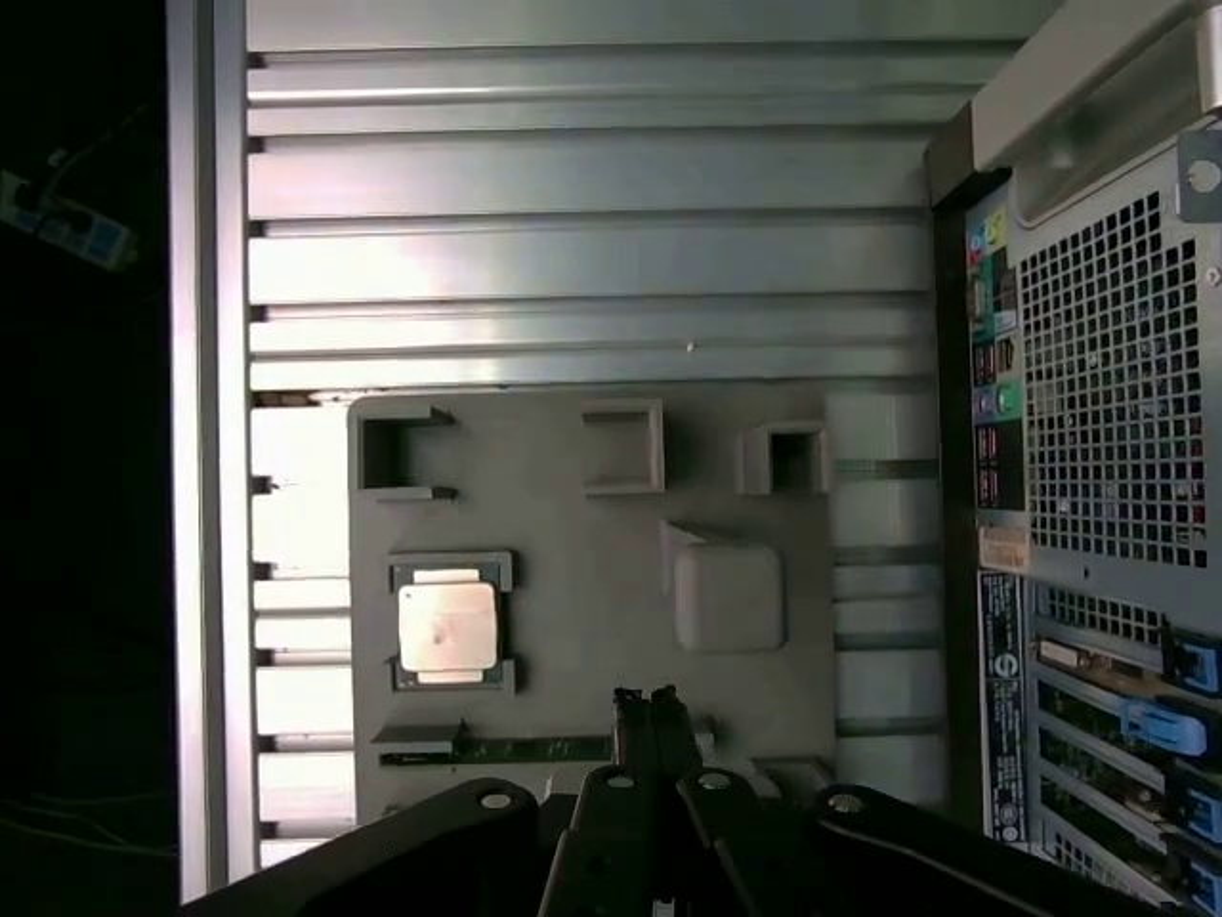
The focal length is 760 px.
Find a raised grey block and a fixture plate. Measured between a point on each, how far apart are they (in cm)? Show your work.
Raised grey block: pixel (728, 591), depth ≈ 20.2 cm
Fixture plate: pixel (571, 516), depth ≈ 34.1 cm
Offset in the image plane ≈ 5.0 cm
Depth offset = 34.1 − 20.2 = 13.9 cm
Total distance = √(offset in the image plane² + depth offset²) = √(5.0² + 13.9²) = 14.8 cm
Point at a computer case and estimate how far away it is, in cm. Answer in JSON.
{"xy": [1117, 384], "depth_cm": 24.0}
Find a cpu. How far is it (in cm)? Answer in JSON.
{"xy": [447, 625], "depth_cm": 32.6}
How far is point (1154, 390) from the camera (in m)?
0.22
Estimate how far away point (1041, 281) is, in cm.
27.8
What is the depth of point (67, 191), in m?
1.17
